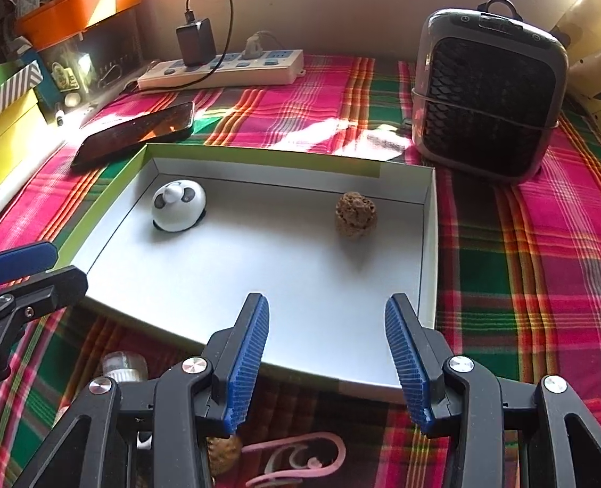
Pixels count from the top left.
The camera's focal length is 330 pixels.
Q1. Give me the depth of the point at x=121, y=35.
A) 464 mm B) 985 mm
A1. A

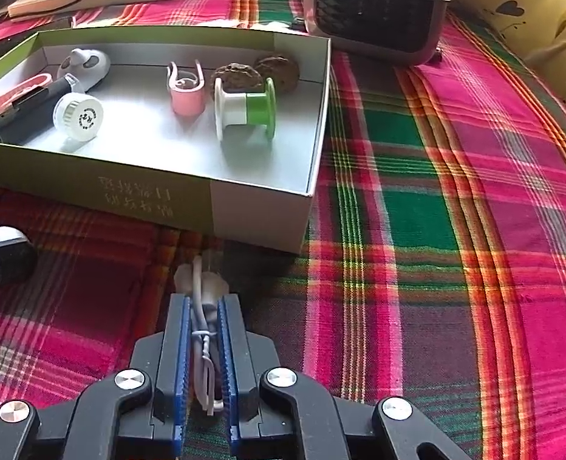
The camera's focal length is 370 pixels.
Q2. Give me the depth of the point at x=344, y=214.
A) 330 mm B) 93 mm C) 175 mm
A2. C

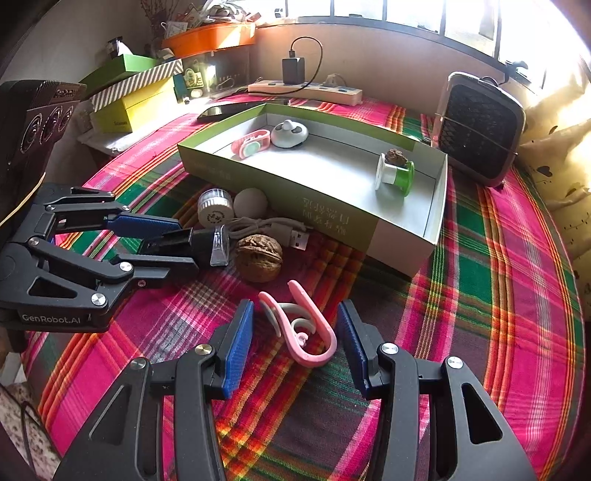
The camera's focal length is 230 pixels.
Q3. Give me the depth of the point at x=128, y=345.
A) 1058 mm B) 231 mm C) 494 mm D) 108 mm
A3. D

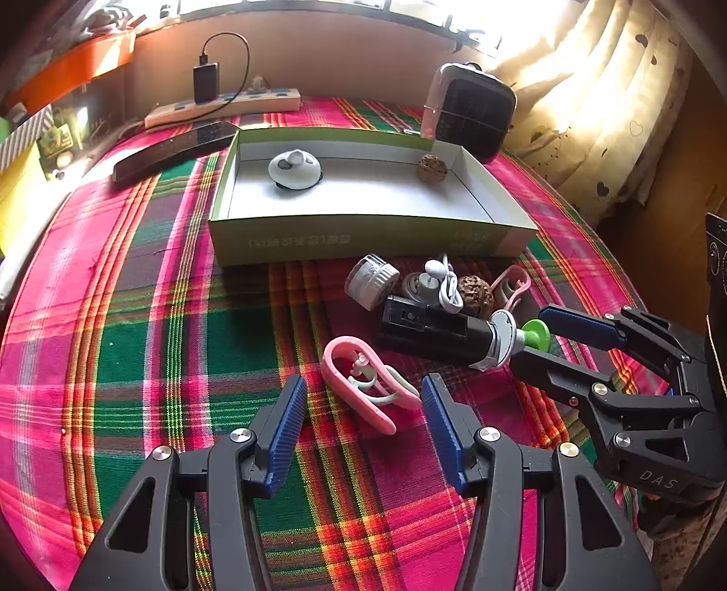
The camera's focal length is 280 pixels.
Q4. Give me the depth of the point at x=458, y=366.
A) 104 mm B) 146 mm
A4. B

